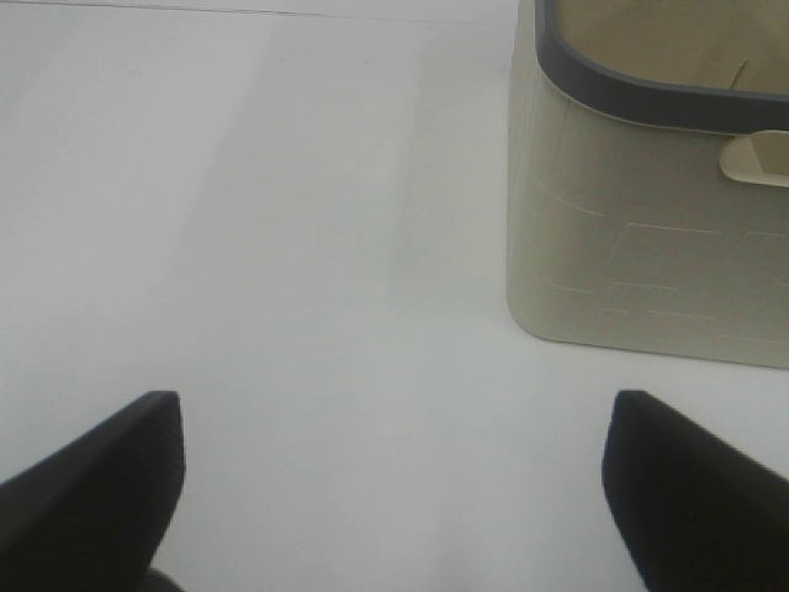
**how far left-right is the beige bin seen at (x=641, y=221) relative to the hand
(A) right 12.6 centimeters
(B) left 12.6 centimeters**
A

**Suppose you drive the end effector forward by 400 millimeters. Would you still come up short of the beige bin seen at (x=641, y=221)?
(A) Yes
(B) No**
B

